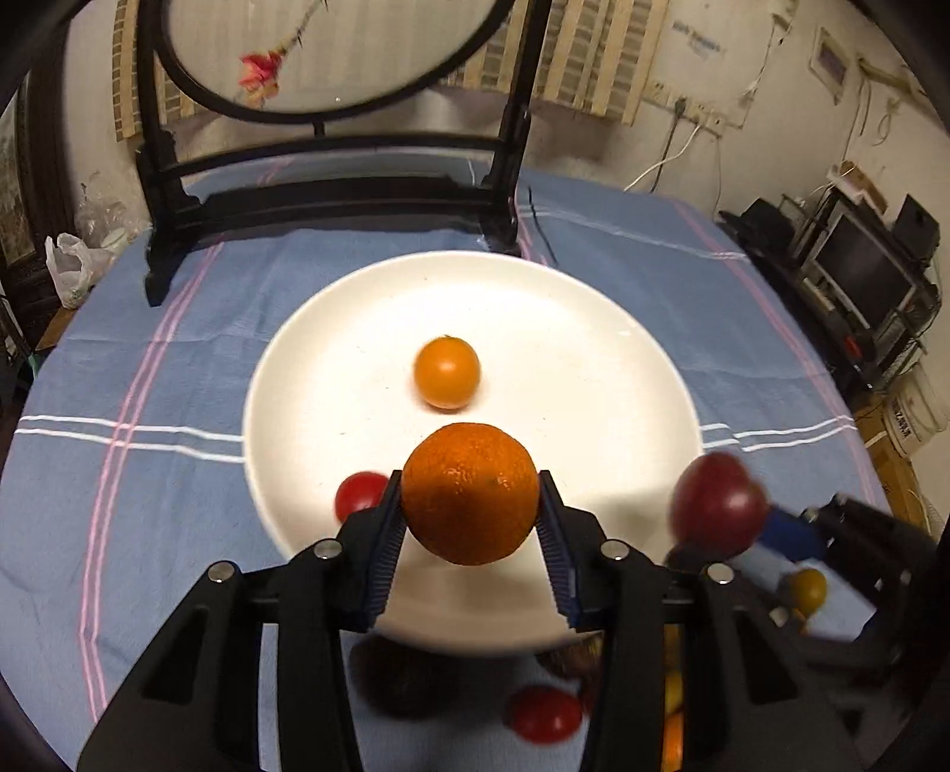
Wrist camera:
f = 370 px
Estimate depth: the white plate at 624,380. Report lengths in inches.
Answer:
Around 9.2 in
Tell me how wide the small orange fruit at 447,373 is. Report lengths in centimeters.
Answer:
Around 3.6 cm
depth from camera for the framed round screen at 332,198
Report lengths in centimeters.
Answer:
Around 28.5 cm
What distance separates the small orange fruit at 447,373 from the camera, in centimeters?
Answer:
Around 18.9 cm
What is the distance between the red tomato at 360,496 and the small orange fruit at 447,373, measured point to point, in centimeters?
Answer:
Around 7.8 cm
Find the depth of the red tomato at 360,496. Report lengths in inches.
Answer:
Around 5.6 in
